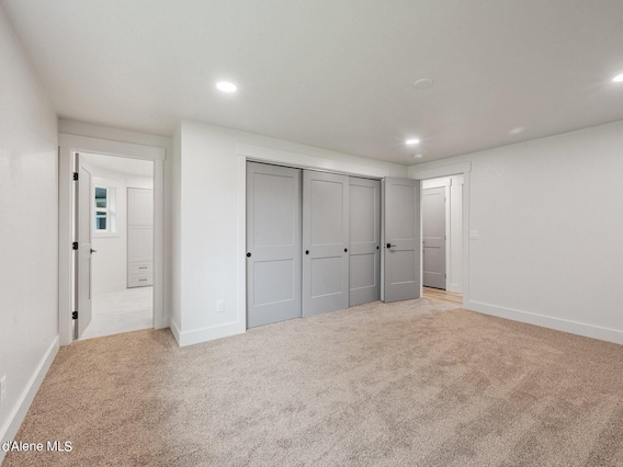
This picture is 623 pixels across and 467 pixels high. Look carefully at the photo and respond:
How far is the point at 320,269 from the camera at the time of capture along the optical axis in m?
4.12

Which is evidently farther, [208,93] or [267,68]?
[208,93]

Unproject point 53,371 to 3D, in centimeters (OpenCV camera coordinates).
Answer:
(-221, 118, 241)

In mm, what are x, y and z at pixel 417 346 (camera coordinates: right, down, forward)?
(1093, 1171, 2892)

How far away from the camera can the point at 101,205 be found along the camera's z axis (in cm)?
568

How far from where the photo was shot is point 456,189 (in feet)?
18.9

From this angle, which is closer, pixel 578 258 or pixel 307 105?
pixel 307 105

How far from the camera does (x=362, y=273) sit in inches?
182

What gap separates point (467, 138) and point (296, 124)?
2.19 m

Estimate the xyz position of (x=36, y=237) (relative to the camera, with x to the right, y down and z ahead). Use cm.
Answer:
(-215, 3, 220)

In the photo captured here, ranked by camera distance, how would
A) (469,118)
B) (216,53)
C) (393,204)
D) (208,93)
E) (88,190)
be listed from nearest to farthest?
(216,53), (208,93), (469,118), (88,190), (393,204)

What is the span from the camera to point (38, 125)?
7.32 feet

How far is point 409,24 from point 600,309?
3.67 m

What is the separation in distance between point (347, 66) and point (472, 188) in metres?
3.13

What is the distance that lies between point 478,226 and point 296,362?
3.30 meters

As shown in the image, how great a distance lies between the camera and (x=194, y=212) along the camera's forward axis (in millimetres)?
3027

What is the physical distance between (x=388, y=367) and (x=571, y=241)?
2.77 meters

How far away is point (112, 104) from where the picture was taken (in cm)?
263

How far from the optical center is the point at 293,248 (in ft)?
12.6

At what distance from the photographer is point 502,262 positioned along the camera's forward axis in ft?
12.8

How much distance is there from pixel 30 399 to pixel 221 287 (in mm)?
1633

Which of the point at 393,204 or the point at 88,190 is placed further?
the point at 393,204

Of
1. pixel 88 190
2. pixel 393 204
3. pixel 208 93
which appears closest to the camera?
pixel 208 93
